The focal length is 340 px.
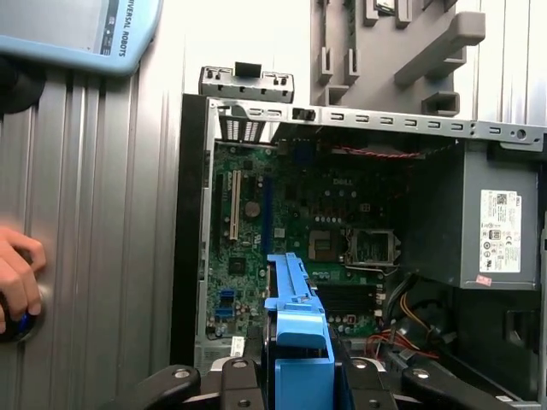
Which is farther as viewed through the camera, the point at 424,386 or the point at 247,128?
the point at 247,128

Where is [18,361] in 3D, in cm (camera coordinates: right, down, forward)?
(-31.6, 18.9, 41.4)

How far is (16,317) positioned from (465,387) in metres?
0.450

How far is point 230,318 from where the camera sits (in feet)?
1.396

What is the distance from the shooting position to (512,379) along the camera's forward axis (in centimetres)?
35.7

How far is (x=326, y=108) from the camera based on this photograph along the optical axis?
285mm

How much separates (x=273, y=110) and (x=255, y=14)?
0.838 feet

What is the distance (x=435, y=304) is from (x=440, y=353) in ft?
0.208

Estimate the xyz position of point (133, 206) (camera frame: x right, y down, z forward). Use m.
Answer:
(-0.180, -0.004, 0.433)

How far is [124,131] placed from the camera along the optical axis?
0.433 m

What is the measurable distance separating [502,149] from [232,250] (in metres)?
0.308

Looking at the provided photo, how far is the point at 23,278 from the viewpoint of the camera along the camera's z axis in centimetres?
37.3

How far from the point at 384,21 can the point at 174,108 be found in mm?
313

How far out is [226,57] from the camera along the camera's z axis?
45.0cm

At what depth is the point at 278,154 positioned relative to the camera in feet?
1.386

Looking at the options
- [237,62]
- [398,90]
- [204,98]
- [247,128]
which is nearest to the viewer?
[204,98]

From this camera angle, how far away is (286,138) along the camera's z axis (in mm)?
405

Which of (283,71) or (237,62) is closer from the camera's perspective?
(237,62)

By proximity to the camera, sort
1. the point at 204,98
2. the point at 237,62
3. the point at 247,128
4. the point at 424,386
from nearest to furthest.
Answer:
the point at 424,386 → the point at 204,98 → the point at 237,62 → the point at 247,128

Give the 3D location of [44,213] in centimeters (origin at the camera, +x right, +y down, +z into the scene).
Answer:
(-28.7, 0.6, 42.1)

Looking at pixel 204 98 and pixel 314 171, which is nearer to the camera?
pixel 204 98

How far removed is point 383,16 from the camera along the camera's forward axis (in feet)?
1.532

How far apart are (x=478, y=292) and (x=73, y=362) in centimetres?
51.8
